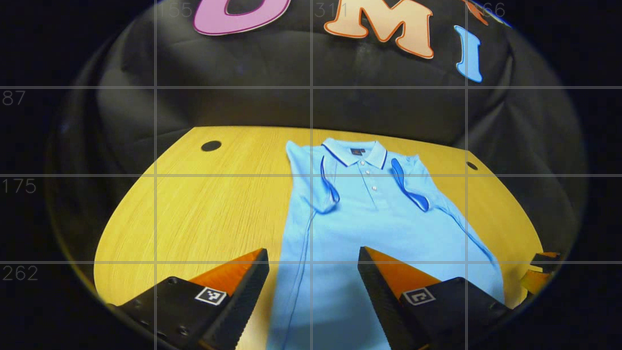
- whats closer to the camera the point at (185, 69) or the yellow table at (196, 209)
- In the comparison between the point at (185, 69) and the yellow table at (196, 209), the closer to the camera is the yellow table at (196, 209).
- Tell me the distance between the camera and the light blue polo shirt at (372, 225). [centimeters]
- The estimated depth of the light blue polo shirt at (372, 225) from the camera is 25.3 centimeters.
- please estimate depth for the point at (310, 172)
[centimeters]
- From the lens, the point at (310, 172) is about 35.2 centimeters away.
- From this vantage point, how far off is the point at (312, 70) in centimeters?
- The point at (312, 70) appears at a camera distance of 39.8 centimeters.
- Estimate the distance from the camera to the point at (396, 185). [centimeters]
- The camera is separated from the point at (396, 185) by 33.7 centimeters.
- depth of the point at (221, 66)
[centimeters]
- The distance from the camera to the point at (221, 66) is 36.8 centimeters.
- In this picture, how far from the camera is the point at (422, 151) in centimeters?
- The point at (422, 151) has a depth from the camera of 47.4 centimeters.
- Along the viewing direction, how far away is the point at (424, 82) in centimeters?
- The distance from the camera to the point at (424, 82) is 39.6 centimeters.
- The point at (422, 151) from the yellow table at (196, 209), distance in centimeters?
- The actual distance between the point at (422, 151) and the yellow table at (196, 209) is close to 58.4 centimeters.
